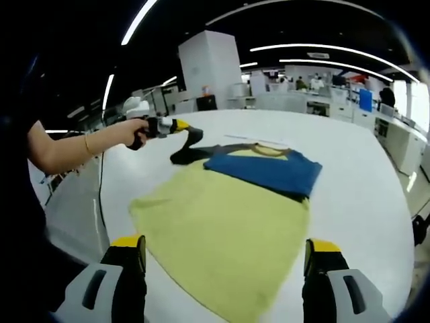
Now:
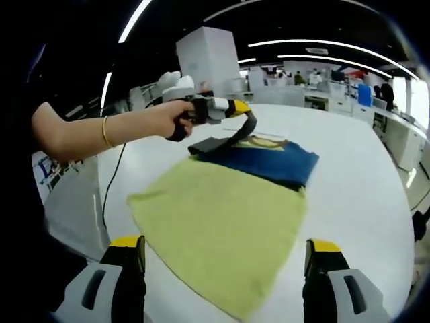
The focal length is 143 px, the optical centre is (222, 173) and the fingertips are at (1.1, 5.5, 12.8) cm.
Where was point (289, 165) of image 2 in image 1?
[293, 175]
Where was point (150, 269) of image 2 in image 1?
[151, 276]
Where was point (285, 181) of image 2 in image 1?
[288, 192]
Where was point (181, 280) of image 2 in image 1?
[183, 289]
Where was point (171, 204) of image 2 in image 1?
[173, 213]
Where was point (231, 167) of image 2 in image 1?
[234, 176]
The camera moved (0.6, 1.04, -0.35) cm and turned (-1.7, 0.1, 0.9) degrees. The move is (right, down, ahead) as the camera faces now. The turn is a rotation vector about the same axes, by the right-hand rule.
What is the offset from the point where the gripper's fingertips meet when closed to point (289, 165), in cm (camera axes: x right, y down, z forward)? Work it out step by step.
Same point in image 1: (293, 175)
Lens distortion: small
Corrected for the turn = (293, 175) rotated by (1.7, -0.1, -0.9) degrees = (293, 170)
Shift in y = 170 - 165 = 5 px, too small to triangulate
Estimated depth ≈ 30.4 cm
Right of the camera ≈ 15.7 cm
Down from the camera ≈ -1.9 cm
From the fingertips = (right, down, depth) - fingertips = (15.7, -1.9, 30.4) - (1.1, 5.5, 12.8) = (14.6, -7.4, 17.6) cm
Between the fingers? no
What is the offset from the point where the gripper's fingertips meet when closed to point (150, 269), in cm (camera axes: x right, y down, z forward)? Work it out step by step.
Same point in image 1: (151, 276)
Lens distortion: too large to triangulate
Estimated depth ≈ 16.4 cm
Right of the camera ≈ -11.1 cm
Down from the camera ≈ 14.9 cm
From the fingertips = (right, down, depth) - fingertips = (-11.1, 14.9, 16.4) - (1.1, 5.5, 12.8) = (-12.2, 9.4, 3.6) cm
Between the fingers? no
